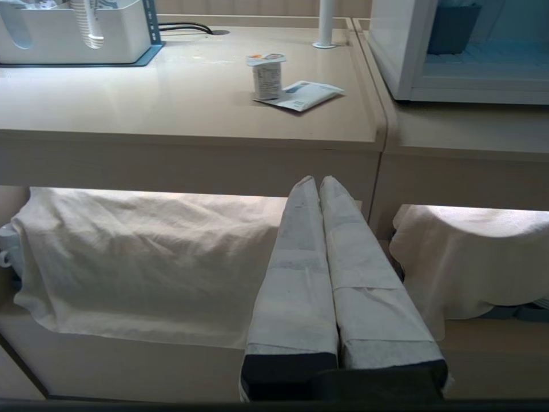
How much farther point (x=19, y=65) is than point (x=222, y=127) from the camera: 24cm.
Point (x=122, y=371) appears at a camera distance of 93cm.
The camera sees point (x=481, y=175) at a depth of 51cm.
